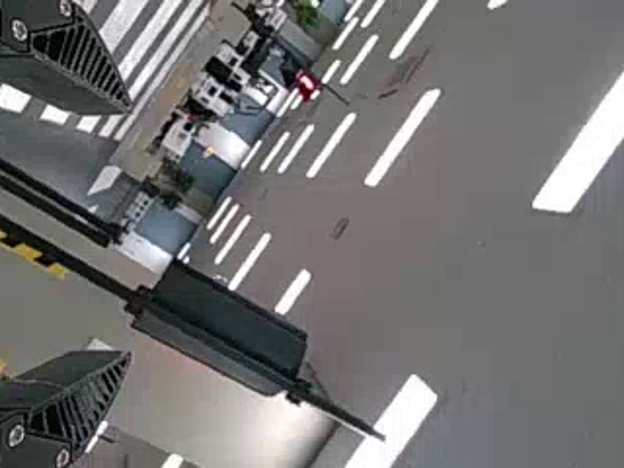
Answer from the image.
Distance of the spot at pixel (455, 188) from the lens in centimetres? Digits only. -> 314
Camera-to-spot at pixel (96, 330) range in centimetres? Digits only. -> 212
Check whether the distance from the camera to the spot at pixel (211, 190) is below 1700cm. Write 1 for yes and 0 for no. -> 1
